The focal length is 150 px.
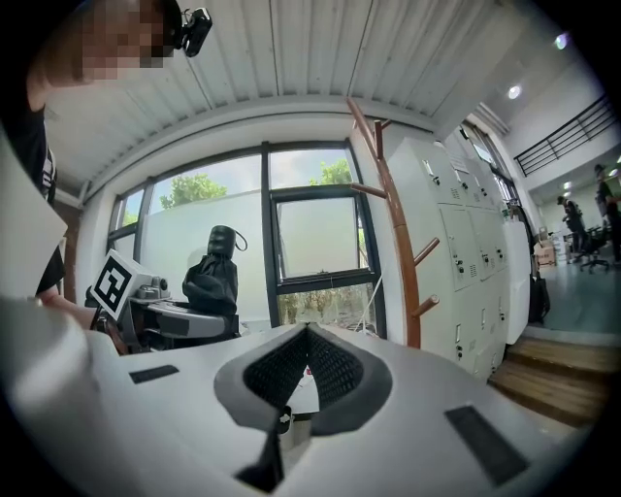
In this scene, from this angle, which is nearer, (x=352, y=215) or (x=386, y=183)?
(x=386, y=183)

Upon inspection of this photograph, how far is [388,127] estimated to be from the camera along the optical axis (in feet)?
3.931

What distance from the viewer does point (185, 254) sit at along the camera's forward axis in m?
1.187

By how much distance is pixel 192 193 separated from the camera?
1.283m

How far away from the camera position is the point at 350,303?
1277mm

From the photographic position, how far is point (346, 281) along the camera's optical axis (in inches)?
47.29

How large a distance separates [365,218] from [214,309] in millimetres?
1327

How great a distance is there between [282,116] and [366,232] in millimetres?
1366

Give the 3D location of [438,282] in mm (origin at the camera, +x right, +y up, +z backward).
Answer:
(660, -168, -605)

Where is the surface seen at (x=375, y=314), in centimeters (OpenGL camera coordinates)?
(60.0, -59.6, -122.5)

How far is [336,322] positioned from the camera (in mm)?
1239

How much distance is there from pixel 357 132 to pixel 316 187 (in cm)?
73.1

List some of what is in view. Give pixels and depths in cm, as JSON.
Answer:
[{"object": "coat stand", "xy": [400, 228], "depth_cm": 30.4}, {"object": "umbrella", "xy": [215, 277], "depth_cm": 17.0}]

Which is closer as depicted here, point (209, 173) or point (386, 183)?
point (386, 183)

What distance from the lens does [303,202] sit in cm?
135.0

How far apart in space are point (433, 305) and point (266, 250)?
111.4 centimetres

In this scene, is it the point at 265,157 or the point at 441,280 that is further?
the point at 265,157

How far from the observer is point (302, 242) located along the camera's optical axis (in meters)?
1.354
